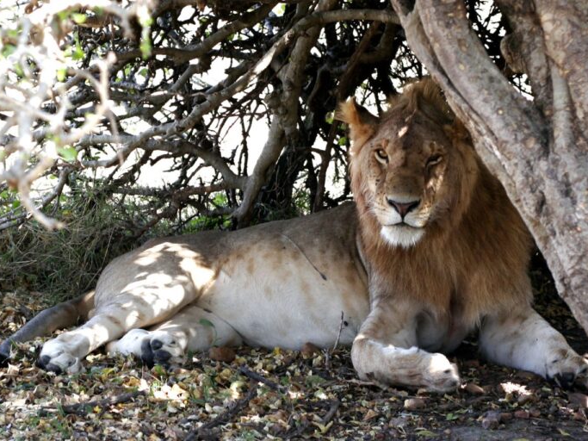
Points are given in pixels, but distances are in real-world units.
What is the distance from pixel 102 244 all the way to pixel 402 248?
355cm

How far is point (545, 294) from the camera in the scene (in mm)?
12487

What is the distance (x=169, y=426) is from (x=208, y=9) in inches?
255

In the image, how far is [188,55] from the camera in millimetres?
10765

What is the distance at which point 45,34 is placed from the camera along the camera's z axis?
465cm

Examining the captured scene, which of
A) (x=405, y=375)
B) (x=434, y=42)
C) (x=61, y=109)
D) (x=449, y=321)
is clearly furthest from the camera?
(x=449, y=321)

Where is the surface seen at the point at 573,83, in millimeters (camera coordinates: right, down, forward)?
(1065, -520, 6732)

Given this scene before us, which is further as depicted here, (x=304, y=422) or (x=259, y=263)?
(x=259, y=263)

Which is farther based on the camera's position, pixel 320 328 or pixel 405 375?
pixel 320 328

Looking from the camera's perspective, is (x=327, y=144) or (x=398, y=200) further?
(x=327, y=144)

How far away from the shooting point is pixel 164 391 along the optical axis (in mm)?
8499

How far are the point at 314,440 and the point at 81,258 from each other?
552 centimetres

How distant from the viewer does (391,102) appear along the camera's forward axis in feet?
34.5

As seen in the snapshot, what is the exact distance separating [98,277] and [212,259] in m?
1.38

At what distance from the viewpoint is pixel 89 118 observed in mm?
4218

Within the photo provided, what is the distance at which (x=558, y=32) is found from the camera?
6.80 metres

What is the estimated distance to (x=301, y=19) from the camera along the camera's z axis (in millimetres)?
10656

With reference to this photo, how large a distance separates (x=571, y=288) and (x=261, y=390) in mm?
2420

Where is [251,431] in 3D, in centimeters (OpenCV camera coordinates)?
(-18, 91, 763)

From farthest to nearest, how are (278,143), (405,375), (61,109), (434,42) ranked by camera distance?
(278,143), (405,375), (434,42), (61,109)

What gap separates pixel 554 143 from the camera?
6.75m

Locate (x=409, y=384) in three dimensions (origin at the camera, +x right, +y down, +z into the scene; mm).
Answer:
(559, 794, 8563)

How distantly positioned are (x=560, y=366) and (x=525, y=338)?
736 mm
